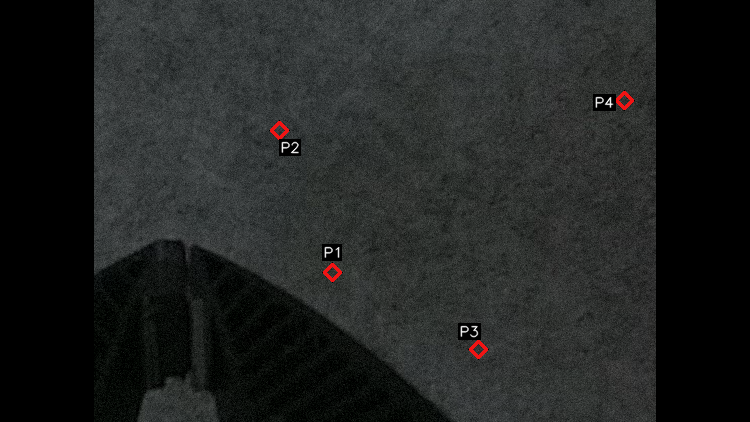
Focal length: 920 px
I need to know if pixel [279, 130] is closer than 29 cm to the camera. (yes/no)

Yes

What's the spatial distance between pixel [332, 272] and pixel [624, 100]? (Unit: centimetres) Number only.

5.7

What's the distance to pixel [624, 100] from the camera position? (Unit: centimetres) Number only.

16.5

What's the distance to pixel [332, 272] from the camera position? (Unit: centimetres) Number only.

16.2

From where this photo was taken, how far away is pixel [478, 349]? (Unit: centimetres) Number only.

17.1

